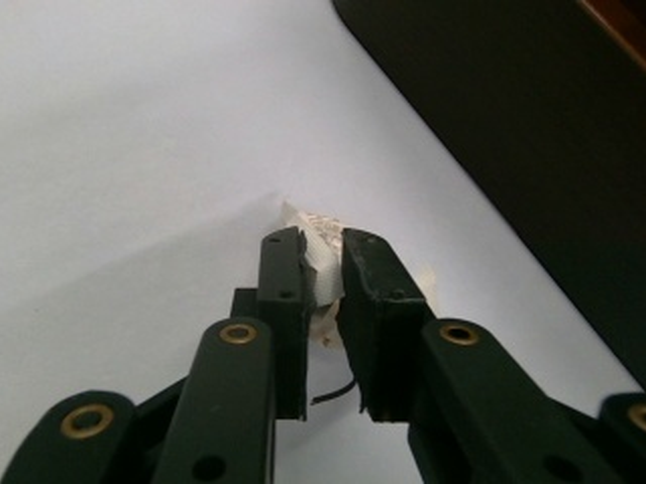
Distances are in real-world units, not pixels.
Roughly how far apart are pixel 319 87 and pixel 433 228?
2.51 inches

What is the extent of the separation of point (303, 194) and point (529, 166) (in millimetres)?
68

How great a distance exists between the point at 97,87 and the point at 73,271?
0.06 m

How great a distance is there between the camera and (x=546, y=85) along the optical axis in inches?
4.72

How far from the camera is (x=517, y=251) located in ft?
0.51

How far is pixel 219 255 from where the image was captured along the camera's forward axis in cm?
12.8

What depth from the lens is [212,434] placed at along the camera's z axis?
1.93 inches

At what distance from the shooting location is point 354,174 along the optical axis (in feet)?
0.49

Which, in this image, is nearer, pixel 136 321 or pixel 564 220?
pixel 136 321

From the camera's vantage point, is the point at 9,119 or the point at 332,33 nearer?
the point at 9,119

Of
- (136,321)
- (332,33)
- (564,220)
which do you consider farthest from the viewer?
(332,33)

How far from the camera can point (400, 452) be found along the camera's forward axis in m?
0.12

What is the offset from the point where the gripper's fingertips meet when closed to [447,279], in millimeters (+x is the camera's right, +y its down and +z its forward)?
(40, 6, 32)

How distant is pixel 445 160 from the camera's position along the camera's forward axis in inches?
6.30

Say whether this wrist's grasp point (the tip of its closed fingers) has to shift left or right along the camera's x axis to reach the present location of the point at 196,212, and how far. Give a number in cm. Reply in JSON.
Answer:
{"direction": "left", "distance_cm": 3.8}

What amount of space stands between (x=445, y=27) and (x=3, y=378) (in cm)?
15.7

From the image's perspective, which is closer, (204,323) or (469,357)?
(469,357)

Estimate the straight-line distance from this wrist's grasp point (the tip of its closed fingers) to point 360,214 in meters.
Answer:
0.04

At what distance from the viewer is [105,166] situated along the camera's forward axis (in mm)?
127

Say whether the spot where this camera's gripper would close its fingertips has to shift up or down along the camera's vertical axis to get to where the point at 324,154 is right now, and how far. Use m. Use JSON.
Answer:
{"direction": "up", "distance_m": 0.036}

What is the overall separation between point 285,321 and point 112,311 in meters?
0.07

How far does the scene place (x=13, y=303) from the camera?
4.28 inches

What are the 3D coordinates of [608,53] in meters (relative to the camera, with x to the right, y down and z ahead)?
(0.064, -0.043, 0.105)

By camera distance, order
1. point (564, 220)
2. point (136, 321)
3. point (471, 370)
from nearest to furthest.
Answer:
1. point (471, 370)
2. point (136, 321)
3. point (564, 220)

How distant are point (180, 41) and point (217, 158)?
0.05m

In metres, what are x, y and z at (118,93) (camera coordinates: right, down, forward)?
(-0.067, -0.049, 0.136)

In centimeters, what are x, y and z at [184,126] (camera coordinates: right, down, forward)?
(-4.5, -3.8, 13.9)
